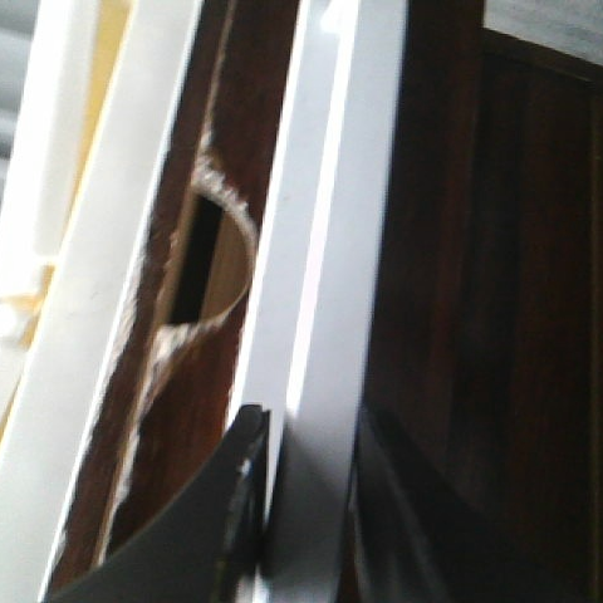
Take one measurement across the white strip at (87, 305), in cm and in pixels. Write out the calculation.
Physical span ≈ 2.9 cm
Opposite edges: (50, 294), (124, 316)
Apparent span = √((124 − 50)² + (316 − 294)²) = 77 px
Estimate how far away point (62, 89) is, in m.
0.258
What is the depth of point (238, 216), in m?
0.170
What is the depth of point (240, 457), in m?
0.086
